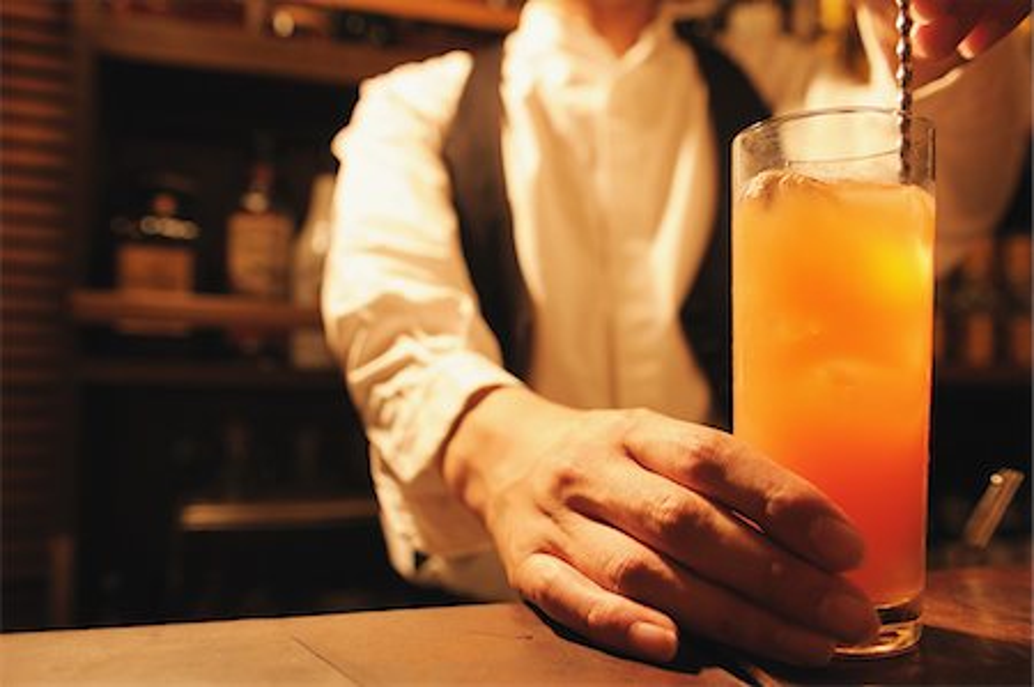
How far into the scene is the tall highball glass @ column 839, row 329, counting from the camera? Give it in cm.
~41.1 cm
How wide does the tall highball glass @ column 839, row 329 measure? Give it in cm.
~5.7 cm
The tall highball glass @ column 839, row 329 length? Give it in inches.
~6.1 in
